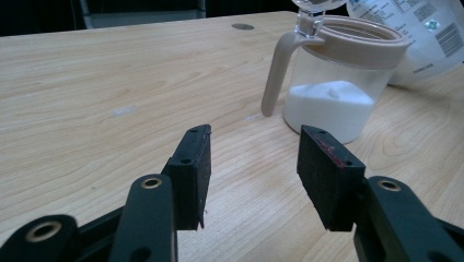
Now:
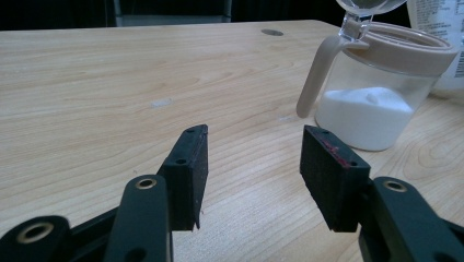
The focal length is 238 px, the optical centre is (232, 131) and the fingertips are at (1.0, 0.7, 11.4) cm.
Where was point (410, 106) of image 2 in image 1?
[371, 98]
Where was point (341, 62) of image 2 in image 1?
[302, 59]
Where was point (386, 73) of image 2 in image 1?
[345, 68]
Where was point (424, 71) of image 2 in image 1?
[379, 64]
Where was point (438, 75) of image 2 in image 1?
[393, 67]
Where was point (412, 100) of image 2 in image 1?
[372, 92]
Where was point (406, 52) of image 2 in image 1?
[360, 47]
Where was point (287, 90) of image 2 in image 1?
[255, 86]
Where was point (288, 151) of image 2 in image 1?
[255, 151]
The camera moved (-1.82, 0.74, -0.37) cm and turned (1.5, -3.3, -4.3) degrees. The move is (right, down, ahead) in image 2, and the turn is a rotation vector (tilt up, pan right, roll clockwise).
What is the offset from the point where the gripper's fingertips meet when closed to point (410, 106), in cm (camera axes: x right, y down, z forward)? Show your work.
In image 1: (371, 98)
Lens distortion: small, but the shift is too small to rely on once the turn is undone
Depth by eye ≈ 19.0 cm
Right of the camera ≈ 14.4 cm
Down from the camera ≈ -2.0 cm
Offset = (right, down, depth) - fingertips = (14.4, -2.0, 19.0) - (1.0, 0.7, 11.4) = (13.4, -2.7, 7.6) cm
Between the fingers? no
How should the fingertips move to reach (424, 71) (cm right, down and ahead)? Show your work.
In image 1: (379, 64)
Lens distortion: small
Corrected for the turn = (379, 64) rotated by (-1.5, 3.3, 4.3) degrees = (402, 80)
Parallax in x = 402 - 424 = -22 px
Pixels from centre = 402 - 232 = 170 px
Depth = (focal length × move right - pixels from centre × move ahead) / parallax = (238 × (-1.82) - 170 × (-0.37)) / (-22) = (-433.16 - (-62.9)) / (-22) = -370.26 / (-22) = 16.8 cm
Right of the camera ≈ 13.7 cm
Down from the camera ≈ -4.3 cm
Offset = (right, down, depth) - fingertips = (13.7, -4.3, 16.8) - (1.0, 0.7, 11.4) = (12.7, -5.0, 5.4) cm
Between the fingers? no
